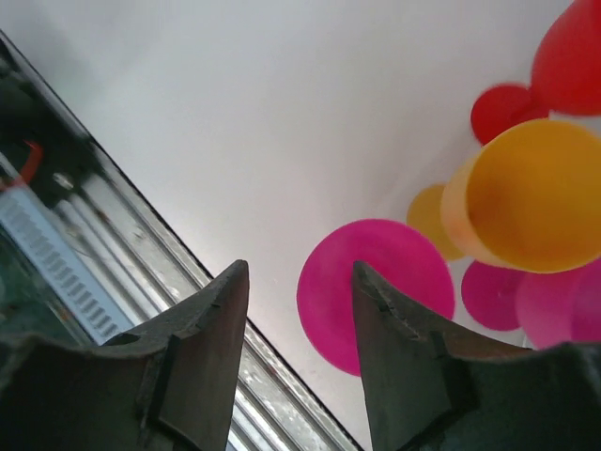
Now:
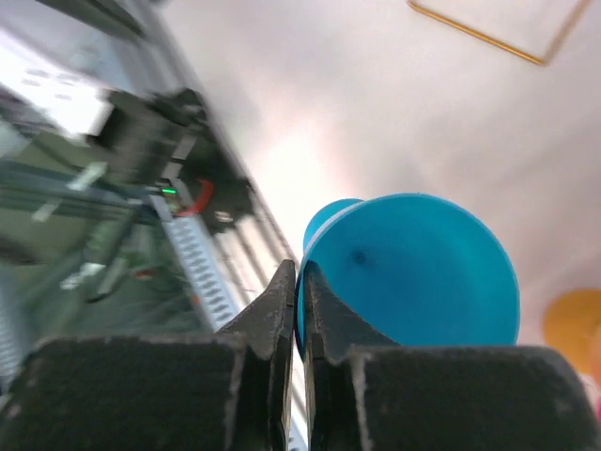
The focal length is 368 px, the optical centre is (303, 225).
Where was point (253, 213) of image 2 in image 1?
[101, 173]
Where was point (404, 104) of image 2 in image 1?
[244, 35]
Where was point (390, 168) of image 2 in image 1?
[241, 99]
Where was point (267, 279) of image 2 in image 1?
[129, 245]
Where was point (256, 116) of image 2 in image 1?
[85, 66]
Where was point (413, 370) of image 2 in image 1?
on the gripper
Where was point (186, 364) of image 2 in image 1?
on the gripper
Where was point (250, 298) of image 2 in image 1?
[114, 269]
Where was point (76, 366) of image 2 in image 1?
on the gripper
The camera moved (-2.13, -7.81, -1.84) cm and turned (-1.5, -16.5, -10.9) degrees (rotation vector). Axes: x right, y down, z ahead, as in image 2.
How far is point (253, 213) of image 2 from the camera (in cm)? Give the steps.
Match in image 1: (101, 173)
Lens distortion: small
Corrected for the turn = (101, 173) rotated by (1.5, 16.5, 10.9) degrees = (234, 144)
Parallax in y = 144 − 213 = -69 px
Pixels from centre = 144 − 225 = -81 px
Depth = (focal length × move down − pixels from centre × move ahead) / parallax = (368 × (-7.81) − (-81) × (-1.84)) / (-69) = (-2874.08 − 149.04) / (-69) = -3023.12 / (-69) = 43.8 cm
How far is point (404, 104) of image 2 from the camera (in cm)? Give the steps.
Match in image 1: (244, 35)
Lens distortion: small
Corrected for the turn = (244, 35) rotated by (1.5, 16.5, 10.9) degrees = (389, 23)
Parallax in y = 23 − 104 = -81 px
Pixels from centre = 23 − 225 = -202 px
Depth = (focal length × move down − pixels from centre × move ahead) / parallax = (368 × (-7.81) − (-202) × (-1.84)) / (-81) = (-2874.08 − 371.68) / (-81) = -3245.76 / (-81) = 40.1 cm
